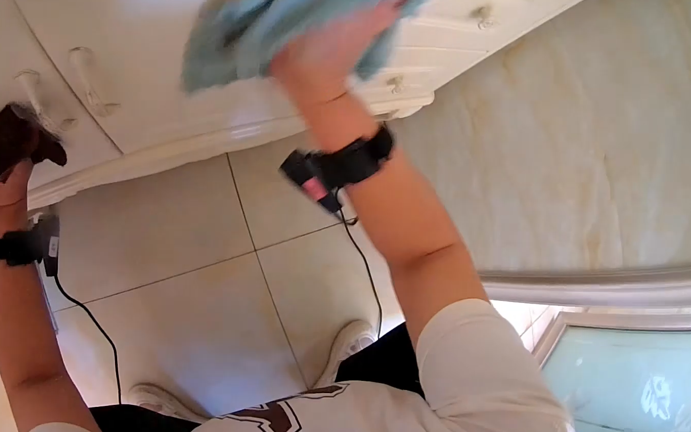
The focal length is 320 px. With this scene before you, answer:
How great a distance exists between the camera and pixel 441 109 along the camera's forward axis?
0.646 m

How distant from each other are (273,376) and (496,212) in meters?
0.595

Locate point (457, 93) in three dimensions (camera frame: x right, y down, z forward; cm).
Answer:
(23.8, -25.5, 59.5)

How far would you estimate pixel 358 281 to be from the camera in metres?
0.741

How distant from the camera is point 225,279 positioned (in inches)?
25.05

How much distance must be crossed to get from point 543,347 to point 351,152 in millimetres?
1208

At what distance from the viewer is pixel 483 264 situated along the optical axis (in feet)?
2.174

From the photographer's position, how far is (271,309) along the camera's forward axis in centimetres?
66.3

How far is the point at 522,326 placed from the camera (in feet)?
3.299

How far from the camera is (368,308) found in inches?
28.90

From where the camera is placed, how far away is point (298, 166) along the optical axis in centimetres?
28.2

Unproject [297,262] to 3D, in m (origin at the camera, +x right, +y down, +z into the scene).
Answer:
(-0.109, 0.106, 0.698)

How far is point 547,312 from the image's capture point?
1061 mm

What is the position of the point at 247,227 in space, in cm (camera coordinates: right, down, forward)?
(-21.2, 2.6, 66.2)

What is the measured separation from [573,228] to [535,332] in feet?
2.672
